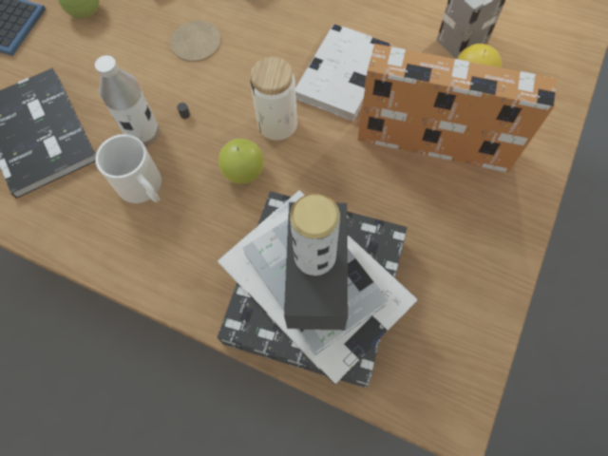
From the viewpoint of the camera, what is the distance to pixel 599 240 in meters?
1.587

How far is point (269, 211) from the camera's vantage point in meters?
0.830

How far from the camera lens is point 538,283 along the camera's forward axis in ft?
5.048

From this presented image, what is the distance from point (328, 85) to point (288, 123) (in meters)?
0.124

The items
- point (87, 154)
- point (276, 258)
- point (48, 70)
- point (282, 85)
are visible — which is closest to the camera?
point (276, 258)

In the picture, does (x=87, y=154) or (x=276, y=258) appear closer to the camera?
(x=276, y=258)

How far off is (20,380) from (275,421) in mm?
727

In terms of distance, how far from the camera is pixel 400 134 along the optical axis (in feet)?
2.930

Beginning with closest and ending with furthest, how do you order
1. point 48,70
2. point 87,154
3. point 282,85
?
point 282,85, point 87,154, point 48,70

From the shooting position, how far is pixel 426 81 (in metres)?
0.760

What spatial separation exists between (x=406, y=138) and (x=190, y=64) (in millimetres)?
448

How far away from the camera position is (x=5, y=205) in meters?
0.909

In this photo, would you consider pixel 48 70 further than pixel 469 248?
Yes

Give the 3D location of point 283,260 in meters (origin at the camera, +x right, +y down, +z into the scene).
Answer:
(-0.030, 0.047, 0.756)

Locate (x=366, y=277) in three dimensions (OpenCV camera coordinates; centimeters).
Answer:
(8.9, 7.1, 74.4)

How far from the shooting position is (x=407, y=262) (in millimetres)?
853

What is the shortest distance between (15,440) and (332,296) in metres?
1.203

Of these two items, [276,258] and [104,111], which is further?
[104,111]

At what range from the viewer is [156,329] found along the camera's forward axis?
151.0cm

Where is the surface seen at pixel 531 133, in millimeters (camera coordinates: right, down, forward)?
(349, -145, 802)

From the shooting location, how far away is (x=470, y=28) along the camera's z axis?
0.937 m

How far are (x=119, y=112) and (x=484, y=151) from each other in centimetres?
60.6

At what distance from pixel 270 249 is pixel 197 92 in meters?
0.400
